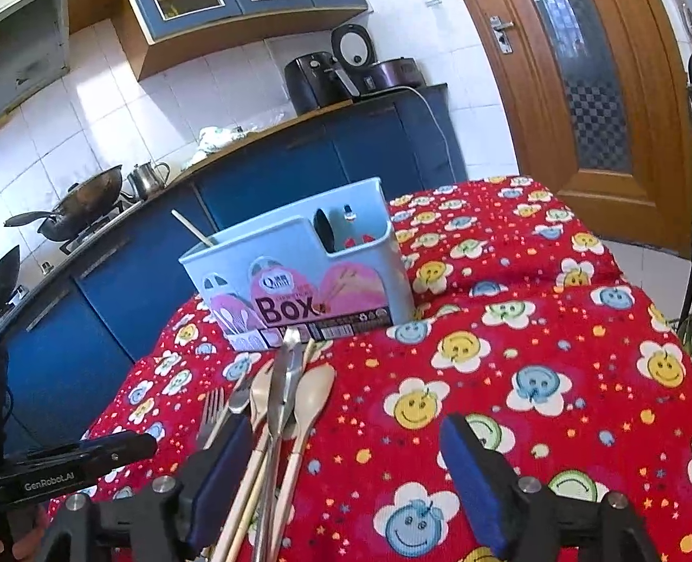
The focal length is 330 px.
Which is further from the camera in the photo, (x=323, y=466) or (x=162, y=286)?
(x=162, y=286)

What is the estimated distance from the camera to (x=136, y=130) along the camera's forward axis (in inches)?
40.20

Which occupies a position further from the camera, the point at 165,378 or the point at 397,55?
the point at 397,55

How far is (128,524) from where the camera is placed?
0.05 meters

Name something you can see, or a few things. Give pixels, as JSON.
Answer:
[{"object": "dark utensil", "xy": [325, 227]}, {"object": "pale stick", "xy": [192, 227]}]

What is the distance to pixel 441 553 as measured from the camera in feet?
0.33

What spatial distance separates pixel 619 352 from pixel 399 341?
6.19 inches

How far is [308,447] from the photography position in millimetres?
183

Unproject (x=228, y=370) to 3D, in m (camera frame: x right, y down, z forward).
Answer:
(-0.112, 0.082, 0.292)

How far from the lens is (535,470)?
117mm

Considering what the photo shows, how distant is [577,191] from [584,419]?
144.6 cm

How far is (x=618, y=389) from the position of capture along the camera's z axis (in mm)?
131

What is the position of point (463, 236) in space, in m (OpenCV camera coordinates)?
(0.127, -0.051, 0.344)

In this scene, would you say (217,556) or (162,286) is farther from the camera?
(162,286)

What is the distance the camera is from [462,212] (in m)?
0.41

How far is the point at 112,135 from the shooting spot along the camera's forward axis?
961 millimetres

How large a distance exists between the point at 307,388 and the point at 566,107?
1453 mm

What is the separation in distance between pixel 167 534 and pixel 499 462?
0.290 ft
